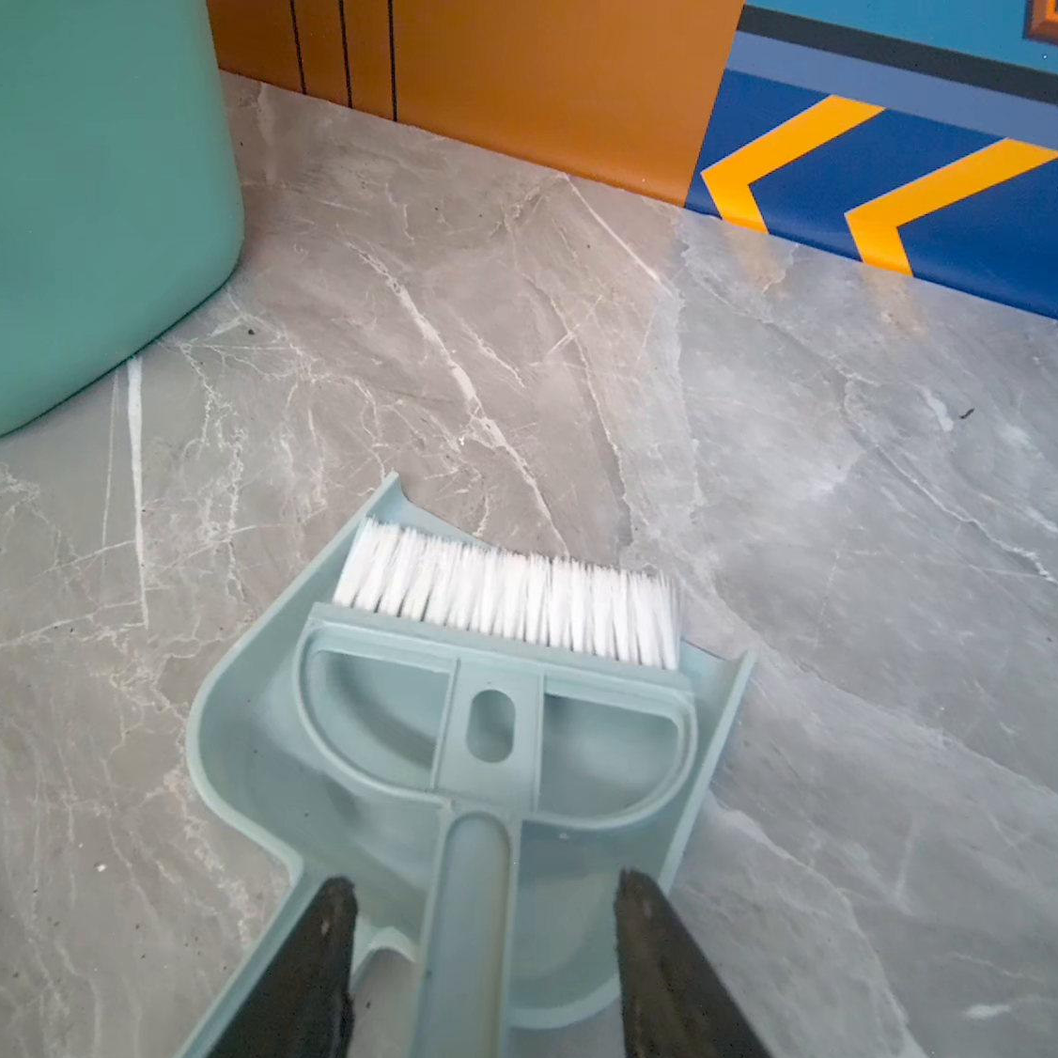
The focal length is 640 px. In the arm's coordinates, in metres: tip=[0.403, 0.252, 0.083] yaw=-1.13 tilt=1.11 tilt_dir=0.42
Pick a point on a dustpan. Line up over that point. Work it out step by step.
Dustpan: pixel (321, 722)
Spot straight below the gripper: (470, 936)
Error right in the image ≈ -0.040 m
Error up in the image ≈ 0.050 m
Image right, in the arm's axes = (cos(yaw), sin(yaw)) = (cos(-1.13), sin(-1.13)) = (0.427, -0.904)
Image up, in the arm's axes = (-sin(yaw), cos(yaw)) = (0.904, 0.427)
Move = error right × image right + error up × image up = -0.040 × (0.427, -0.904) + 0.050 × (0.904, 0.427) = (0.028, 0.058) m
New position = tip + move = (0.403, 0.252) + (0.028, 0.058) = (0.431, 0.310) m
Distance to move = √(0.028² + 0.058²) = 0.064 m
Lined up to begin with (within 0.02 m)? 0.064 ≥ 0.02, so no
